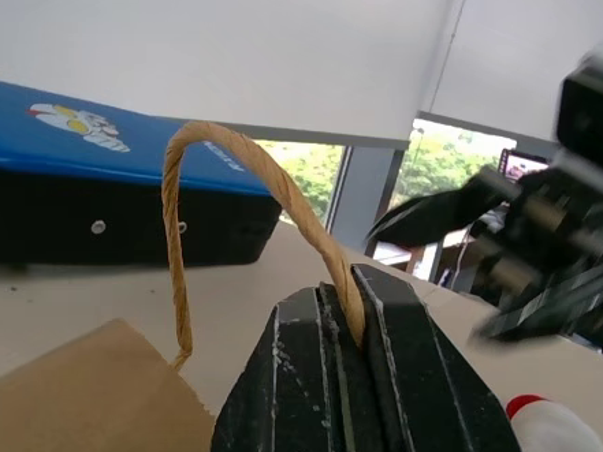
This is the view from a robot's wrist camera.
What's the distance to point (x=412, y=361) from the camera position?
Roughly 6.5 centimeters.
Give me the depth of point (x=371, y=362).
Roughly 6.9 centimeters.
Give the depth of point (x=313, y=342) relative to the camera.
Roughly 6.9 centimeters.
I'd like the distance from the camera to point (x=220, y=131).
Roughly 9.6 centimeters.
